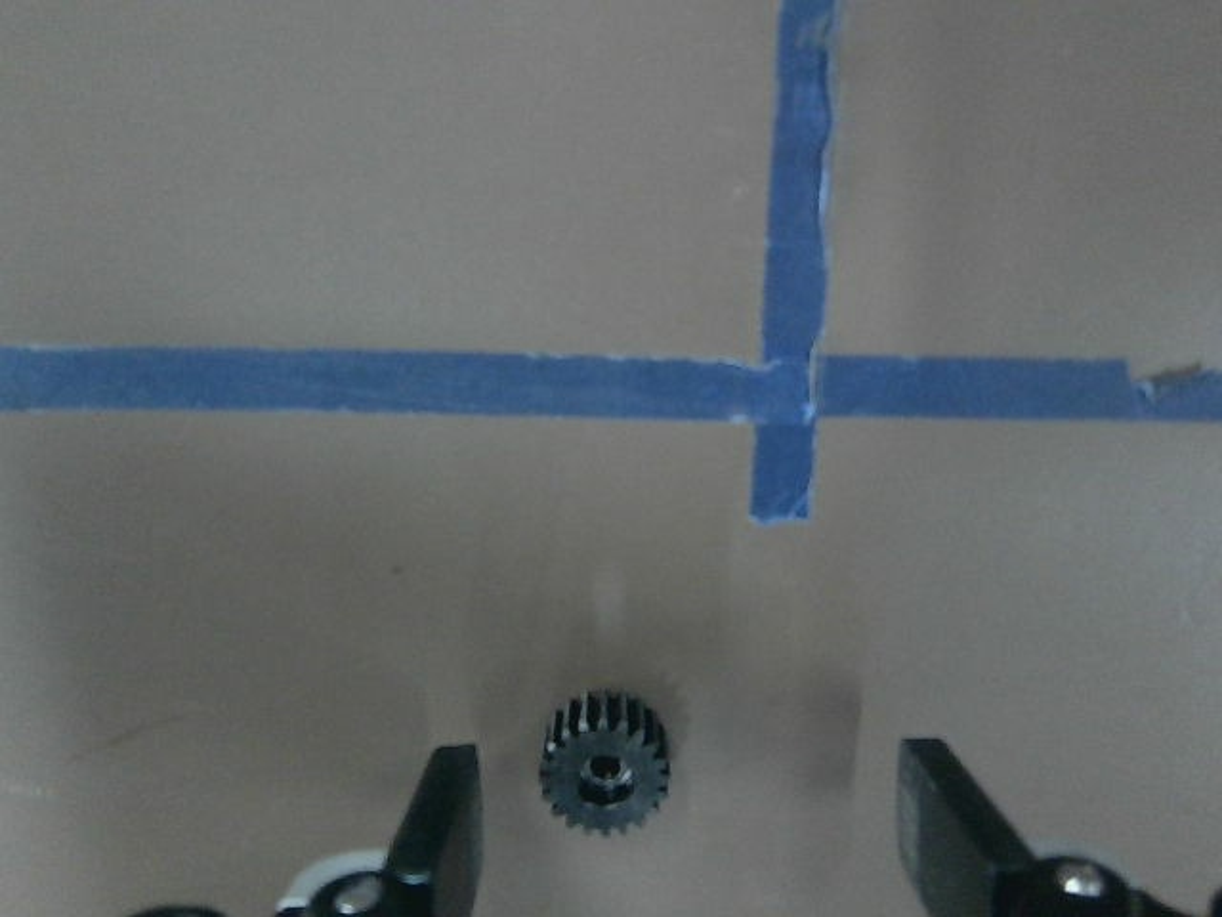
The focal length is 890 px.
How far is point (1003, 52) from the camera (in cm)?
13.1
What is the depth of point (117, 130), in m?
0.13
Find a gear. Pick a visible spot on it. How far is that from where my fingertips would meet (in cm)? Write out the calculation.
Where the fingertips would meet: pixel (684, 779), depth ≈ 16.0 cm
Gear: pixel (604, 772), depth ≈ 14.9 cm
Ahead = object depth - fingertip depth = 14.9 - 16.0 = -1.1 cm
Right of the fingertips ≈ -1.4 cm
Down from the fingertips ≈ -0.5 cm
Total distance = sqrt(ahead^2 + right^2 + down^2) = sqrt((-1.1)^2 + (-1.4)^2 + (-0.5)^2) = 1.8 cm
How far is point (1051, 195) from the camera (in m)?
0.14
